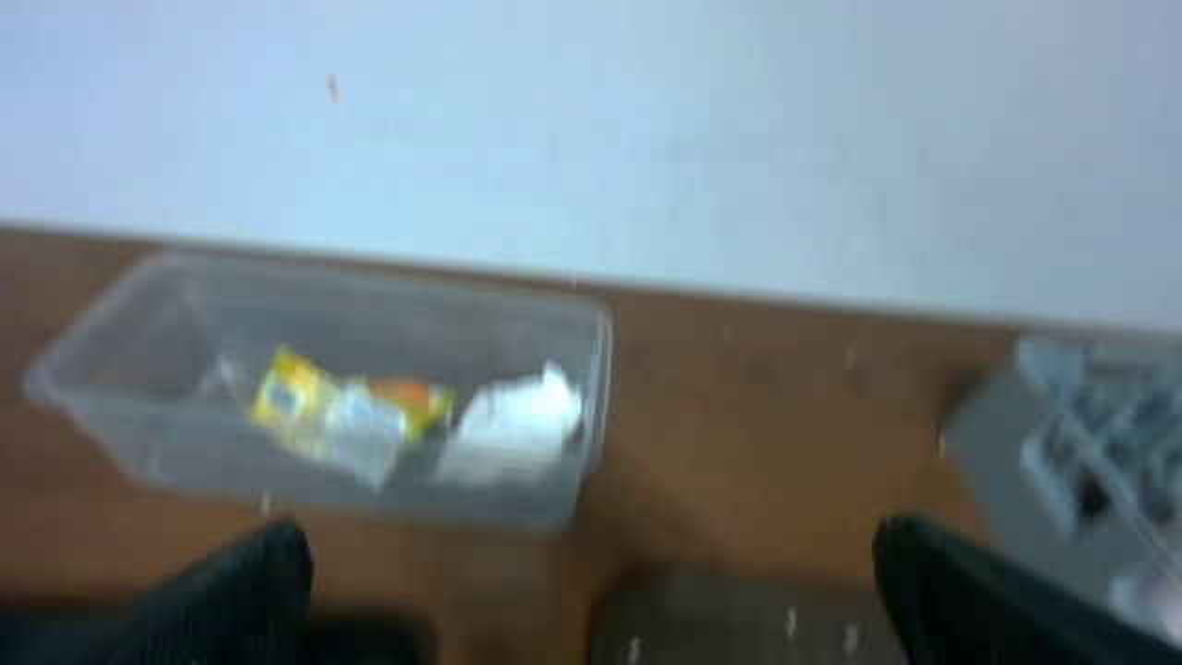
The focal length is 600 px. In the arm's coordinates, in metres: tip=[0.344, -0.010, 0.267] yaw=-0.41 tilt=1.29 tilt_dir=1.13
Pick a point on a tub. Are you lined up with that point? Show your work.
Tub: pixel (111, 361)
Where the gripper would land if lowered vertically: below the picture
Offset right in the picture ≈ -0.275 m
Offset up in the picture ≈ 0.208 m
Picture right, in the arm's axes = (cos(yaw), sin(yaw)) = (cos(-0.41), sin(-0.41)) = (0.917, -0.399)
Picture up, in the arm's axes = (-sin(yaw), cos(yaw)) = (0.399, 0.917)
Move = offset right × picture right + offset up × picture up = -0.275 × (0.917, -0.399) + 0.208 × (0.399, 0.917) = (-0.169, 0.300) m
Target = tip + move = (0.344, -0.010) + (-0.169, 0.300) = (0.175, 0.290) m
Distance to move = √((-0.169)² + 0.300²) = 0.344 m
Lined up (within 0.02 m)? 0.344 ≥ 0.02, so no
